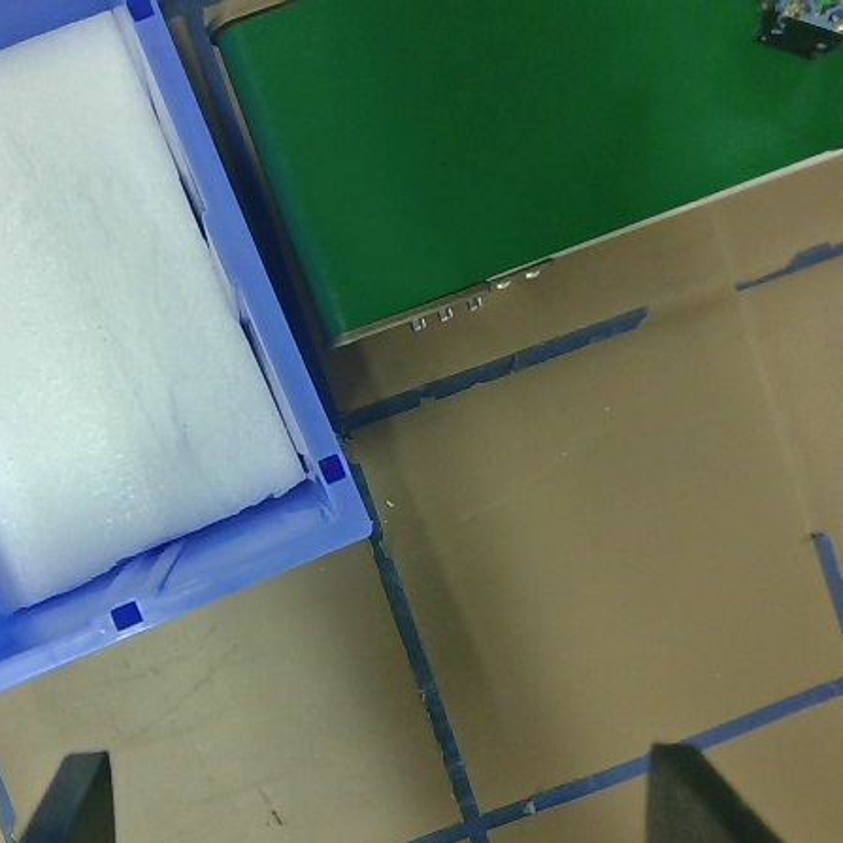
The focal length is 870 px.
Prompt: how much distance between gripper fingers and the green conveyor belt
Response: Around 31.6 centimeters, I'd say.

